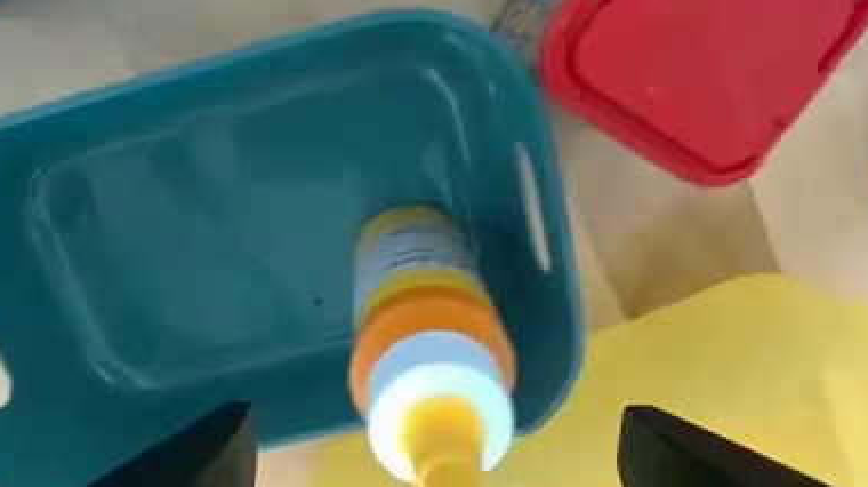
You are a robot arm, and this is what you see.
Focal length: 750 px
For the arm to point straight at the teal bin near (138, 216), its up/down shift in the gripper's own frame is five millimetres up.
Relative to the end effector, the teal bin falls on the left.
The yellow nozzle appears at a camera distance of one hundred twenty-eight millimetres.
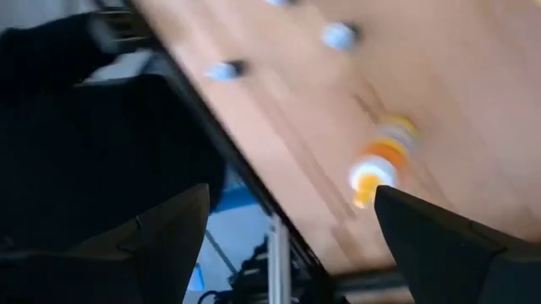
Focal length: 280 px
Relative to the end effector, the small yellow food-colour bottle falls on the right.
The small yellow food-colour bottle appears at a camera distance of one hundred seventy-six millimetres.
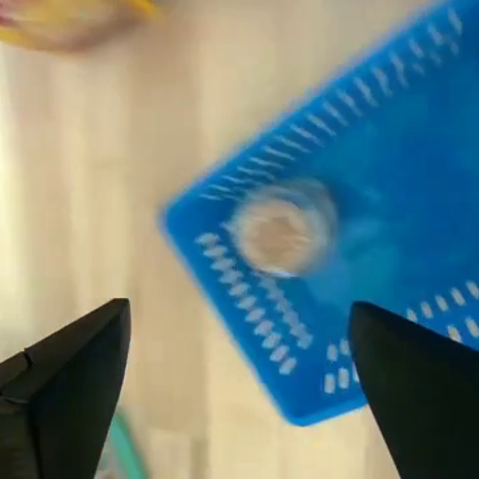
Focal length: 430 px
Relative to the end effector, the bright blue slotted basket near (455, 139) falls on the right.
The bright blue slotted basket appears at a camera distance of one hundred eighty-eight millimetres.
